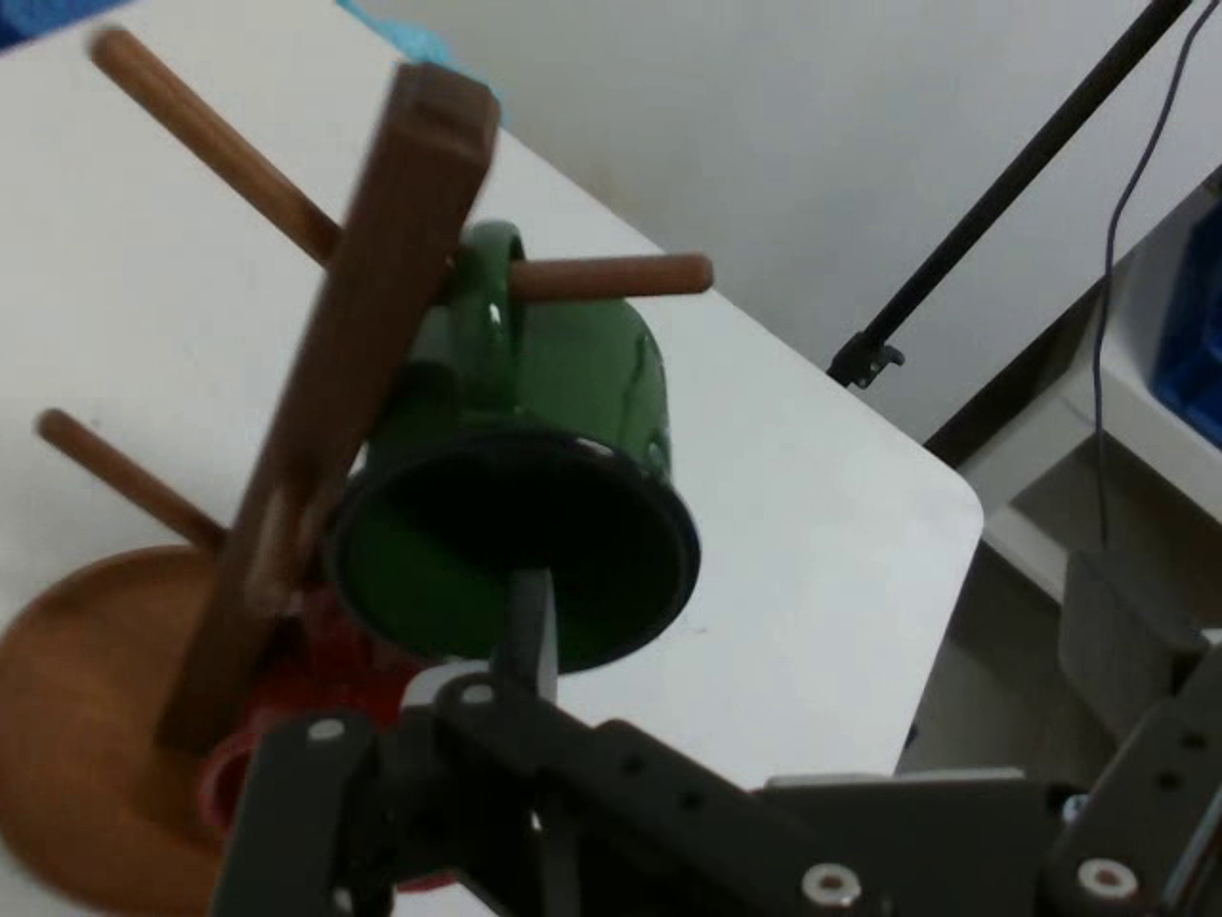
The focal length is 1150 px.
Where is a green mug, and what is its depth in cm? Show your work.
Position in the image: (520, 449)
Opposite edges: (385, 403), (697, 549)
Apparent size = sqrt((697 - 385)**2 + (549 - 403)**2) = 344 px
Actual size ~ 8.5 cm
Depth = focal length * actual size / apparent size = 1150 * 8.5 / 344 = 28.4 cm
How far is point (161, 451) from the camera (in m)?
0.510
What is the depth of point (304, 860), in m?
0.108
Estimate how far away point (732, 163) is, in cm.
111.3
